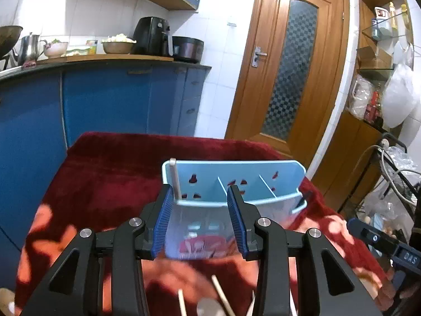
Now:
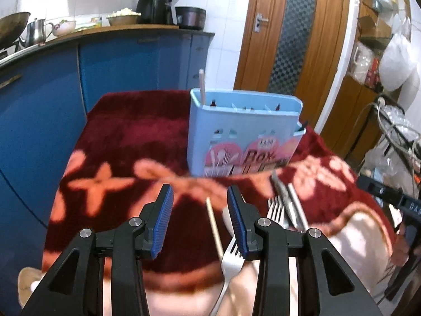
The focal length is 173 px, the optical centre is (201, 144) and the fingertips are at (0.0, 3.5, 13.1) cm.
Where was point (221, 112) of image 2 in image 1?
[199, 207]
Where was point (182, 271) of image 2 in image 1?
out of view
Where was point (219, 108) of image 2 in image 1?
[195, 201]
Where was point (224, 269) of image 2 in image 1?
out of view
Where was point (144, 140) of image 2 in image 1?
[115, 204]
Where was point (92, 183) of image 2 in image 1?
[56, 250]
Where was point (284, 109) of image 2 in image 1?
[282, 176]
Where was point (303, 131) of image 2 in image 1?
[304, 205]
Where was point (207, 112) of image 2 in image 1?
[183, 206]
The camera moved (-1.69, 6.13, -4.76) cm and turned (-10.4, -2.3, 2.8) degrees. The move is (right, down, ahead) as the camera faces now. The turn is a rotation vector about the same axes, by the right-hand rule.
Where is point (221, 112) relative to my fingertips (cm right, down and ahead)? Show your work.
Match in image 1: (199, 207)
Lens distortion: small
With the camera's turn undone = (199, 207) rotated by (10.4, 2.3, -2.8) degrees = (208, 173)
Shift in y = 173 - 112 = 61 px
Pixels from centre = 173 - 144 = 29 px
Depth = (focal length * move down - pixels from centre * move ahead) / shift = (173 * 6.13 - 29 * (-4.76)) / 61 = (1060.49 - (-138.04)) / 61 = 1198.53 / 61 = 19.6 cm
Right of the camera = (x - centre x) * depth / focal length = (221 - 201) * 19.6 / 173 = 2.3 cm
Down from the camera = (y - centre y) * depth / focal length = (112 - 144) * 19.6 / 173 = -3.6 cm
From the fingertips = (right, down, depth) - fingertips = (2.3, -3.6, 19.6) - (0.0, 3.5, 13.1) = (2.3, -7.1, 6.5) cm
Between the fingers? no
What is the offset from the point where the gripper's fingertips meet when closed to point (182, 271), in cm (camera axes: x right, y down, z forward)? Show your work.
Match in image 1: out of view, so can't triangulate
Depth by eye ≈ 13.6 cm
Right of the camera ≈ -2.0 cm
Down from the camera ≈ 12.5 cm
From the fingertips = (right, down, depth) - fingertips = (-2.0, 12.5, 13.6) - (0.0, 3.5, 13.1) = (-2.0, 9.0, 0.5) cm
Between the fingers? no
